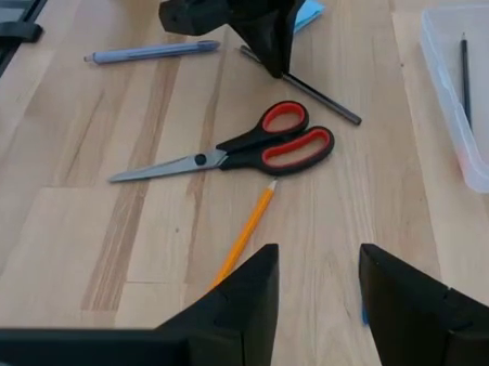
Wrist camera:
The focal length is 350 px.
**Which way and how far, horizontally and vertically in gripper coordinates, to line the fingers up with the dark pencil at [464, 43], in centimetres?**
18.1cm to the right, 7.8cm up

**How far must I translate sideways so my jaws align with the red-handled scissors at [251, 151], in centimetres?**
4.0cm to the left

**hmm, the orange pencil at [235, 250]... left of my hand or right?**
left

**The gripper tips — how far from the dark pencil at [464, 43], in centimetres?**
36.8cm

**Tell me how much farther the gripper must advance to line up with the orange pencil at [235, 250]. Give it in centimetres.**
13.9cm

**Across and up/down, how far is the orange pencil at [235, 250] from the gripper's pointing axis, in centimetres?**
4.8cm to the left, 7.6cm down

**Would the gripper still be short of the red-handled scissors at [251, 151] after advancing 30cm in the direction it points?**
no

